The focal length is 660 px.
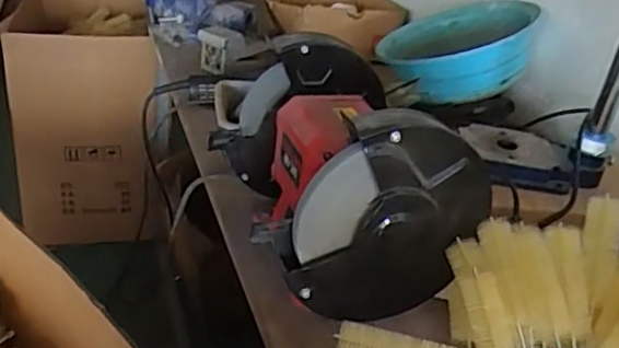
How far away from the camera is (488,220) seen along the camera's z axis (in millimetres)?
679

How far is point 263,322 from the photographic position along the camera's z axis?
2.357 feet

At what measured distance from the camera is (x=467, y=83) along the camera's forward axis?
3.656 feet

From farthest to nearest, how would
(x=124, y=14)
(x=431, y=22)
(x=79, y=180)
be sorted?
(x=124, y=14) → (x=79, y=180) → (x=431, y=22)

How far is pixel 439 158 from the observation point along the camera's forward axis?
63.5cm

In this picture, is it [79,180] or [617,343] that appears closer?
[617,343]

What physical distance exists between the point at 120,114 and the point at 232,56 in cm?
50.0

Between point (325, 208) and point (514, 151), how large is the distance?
35.9 cm

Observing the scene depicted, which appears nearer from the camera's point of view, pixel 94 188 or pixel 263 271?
pixel 263 271

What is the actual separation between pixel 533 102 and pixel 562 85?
57 millimetres

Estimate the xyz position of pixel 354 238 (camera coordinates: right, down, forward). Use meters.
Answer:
(0.045, 0.063, 0.650)

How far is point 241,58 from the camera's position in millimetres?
1376

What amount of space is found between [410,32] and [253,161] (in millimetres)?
569

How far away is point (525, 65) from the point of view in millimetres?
1137

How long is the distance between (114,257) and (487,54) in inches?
51.05

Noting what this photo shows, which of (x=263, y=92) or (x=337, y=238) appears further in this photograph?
(x=263, y=92)

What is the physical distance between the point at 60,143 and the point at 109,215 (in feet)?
0.804

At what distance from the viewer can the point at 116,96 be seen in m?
1.716

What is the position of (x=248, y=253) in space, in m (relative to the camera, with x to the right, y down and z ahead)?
(-0.079, 0.103, 0.857)

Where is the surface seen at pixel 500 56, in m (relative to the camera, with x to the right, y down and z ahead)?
(0.317, -0.196, 1.092)

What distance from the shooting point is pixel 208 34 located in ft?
4.504

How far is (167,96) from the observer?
1.210 metres

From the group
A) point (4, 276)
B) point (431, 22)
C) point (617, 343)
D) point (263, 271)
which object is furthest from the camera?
point (431, 22)
